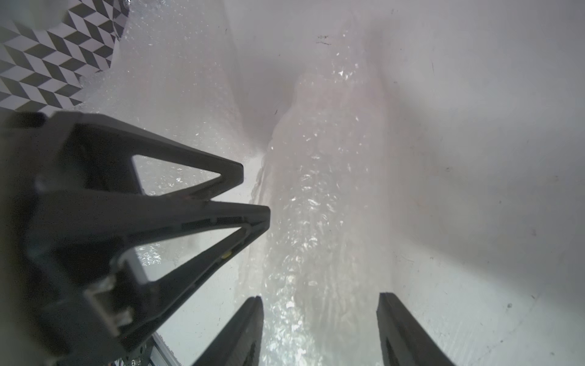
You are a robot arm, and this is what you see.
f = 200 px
- Which has the larger depth value, the spot at pixel column 253, row 220 or the spot at pixel column 73, row 63?
- The more distant is the spot at pixel column 73, row 63.
- whats closer to the camera the spot at pixel column 267, row 59 or the spot at pixel column 467, row 242
- The spot at pixel column 467, row 242 is nearer the lens.
- Find the distance between the spot at pixel column 393, row 249 and the camera. [cm] Roughly is fine.
- The depth is 16 cm.
- What is the depth value of the spot at pixel column 454, row 83, in cm? Roughly is fine.
- That's 14 cm.
- Could you check if the spot at pixel column 415, row 325 is closer to the camera than 20 cm?
- Yes.
